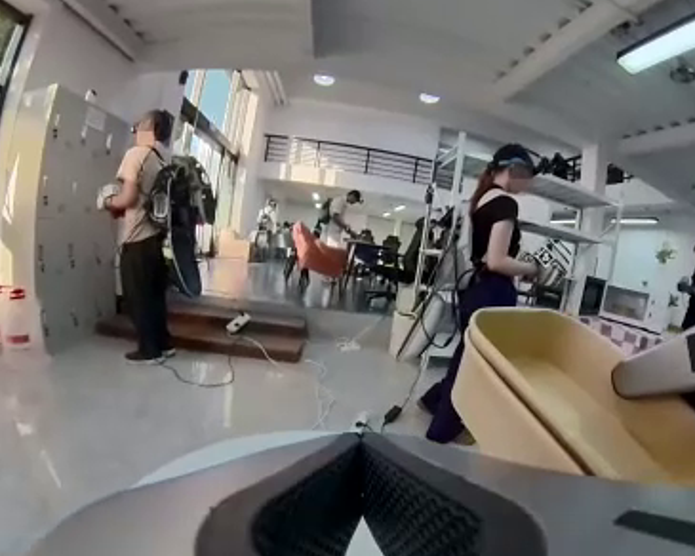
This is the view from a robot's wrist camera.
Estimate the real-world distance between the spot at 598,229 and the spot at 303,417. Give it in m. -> Roughly 3.63 m in a straight line.
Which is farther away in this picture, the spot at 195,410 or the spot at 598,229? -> That would be the spot at 598,229.
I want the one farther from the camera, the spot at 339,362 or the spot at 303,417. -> The spot at 339,362 is more distant.
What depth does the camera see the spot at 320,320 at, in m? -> I'd estimate 2.83 m.
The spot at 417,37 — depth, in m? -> About 2.12 m from the camera.
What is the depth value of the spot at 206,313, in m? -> It's 2.46 m away.
